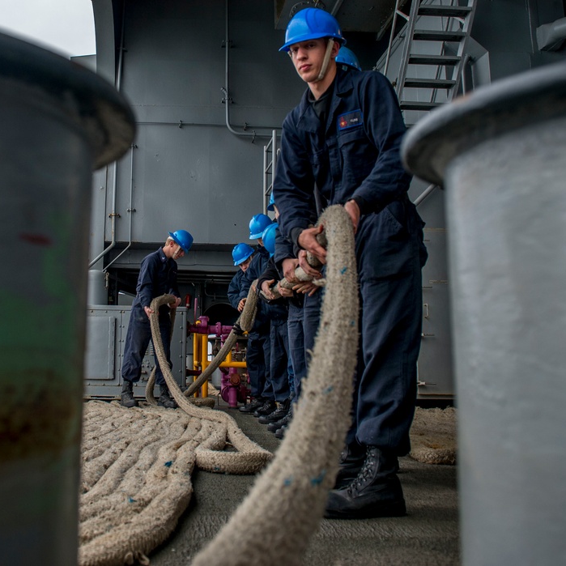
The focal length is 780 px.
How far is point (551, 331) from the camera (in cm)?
144.0
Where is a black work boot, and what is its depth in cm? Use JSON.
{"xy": [370, 491], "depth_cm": 265.7}
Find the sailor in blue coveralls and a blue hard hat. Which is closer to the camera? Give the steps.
Sailor in blue coveralls: pixel (386, 247), depth ~ 291.3 cm
Blue hard hat: pixel (312, 27), depth ~ 327.0 cm
Comparison: 291.3 < 327.0
Closer: sailor in blue coveralls
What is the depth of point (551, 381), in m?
1.440
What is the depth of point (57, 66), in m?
1.469
